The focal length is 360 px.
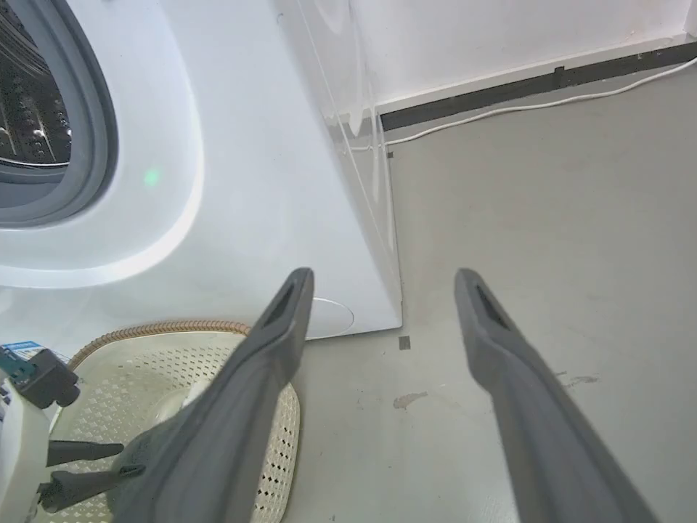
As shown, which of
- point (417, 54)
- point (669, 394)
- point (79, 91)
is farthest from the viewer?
point (417, 54)

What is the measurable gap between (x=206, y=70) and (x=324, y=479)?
0.449 meters

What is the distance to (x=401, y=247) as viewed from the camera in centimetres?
61.9

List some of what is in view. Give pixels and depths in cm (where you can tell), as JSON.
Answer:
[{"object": "grey seal", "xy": [95, 145], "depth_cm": 29.3}, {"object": "white cable", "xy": [588, 96]}]

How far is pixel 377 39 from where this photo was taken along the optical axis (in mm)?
699

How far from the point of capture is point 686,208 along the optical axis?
1.608 ft

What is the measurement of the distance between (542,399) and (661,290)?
53.3cm

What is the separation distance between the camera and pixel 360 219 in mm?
331

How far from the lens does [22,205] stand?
0.361m

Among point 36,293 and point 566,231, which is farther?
point 566,231

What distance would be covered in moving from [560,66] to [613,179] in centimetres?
29.6

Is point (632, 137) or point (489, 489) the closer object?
point (489, 489)

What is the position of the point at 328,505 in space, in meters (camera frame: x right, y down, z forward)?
(-0.024, 0.290, 0.421)

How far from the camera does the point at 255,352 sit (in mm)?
81

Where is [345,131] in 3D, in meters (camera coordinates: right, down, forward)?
(-0.003, -0.120, 0.326)

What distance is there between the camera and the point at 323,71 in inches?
10.95

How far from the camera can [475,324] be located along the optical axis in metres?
0.088

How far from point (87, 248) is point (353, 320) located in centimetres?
31.5
